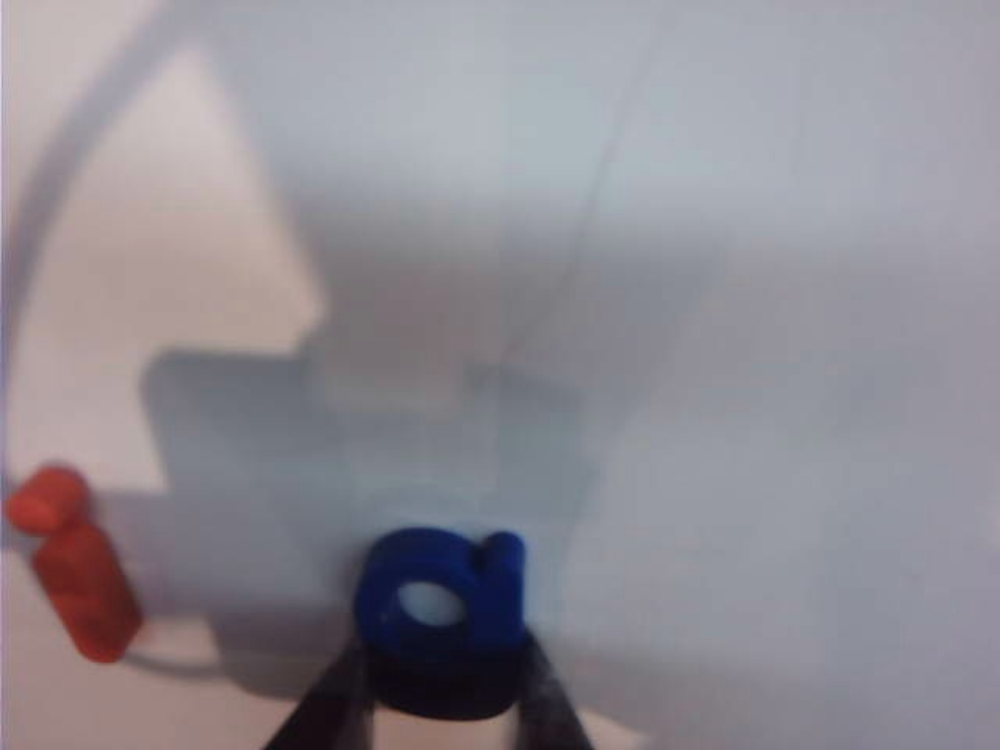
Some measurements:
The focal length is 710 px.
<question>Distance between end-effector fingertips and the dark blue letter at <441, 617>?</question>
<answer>0.4 centimetres.</answer>
